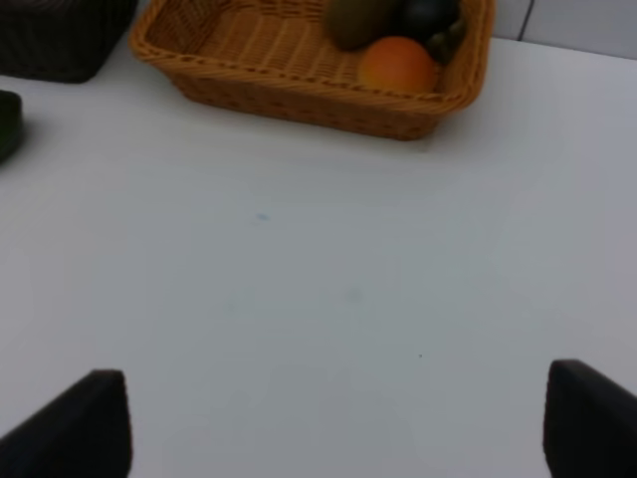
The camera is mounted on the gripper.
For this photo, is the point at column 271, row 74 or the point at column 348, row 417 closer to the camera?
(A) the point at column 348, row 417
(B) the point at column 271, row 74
A
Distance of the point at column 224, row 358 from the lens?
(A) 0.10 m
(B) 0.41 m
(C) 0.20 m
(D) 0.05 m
B
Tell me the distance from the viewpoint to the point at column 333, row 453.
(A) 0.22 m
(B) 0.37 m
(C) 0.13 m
B
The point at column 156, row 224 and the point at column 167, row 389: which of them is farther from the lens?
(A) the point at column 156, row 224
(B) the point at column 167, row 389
A
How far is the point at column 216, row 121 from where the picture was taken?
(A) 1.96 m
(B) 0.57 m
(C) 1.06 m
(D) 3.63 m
B
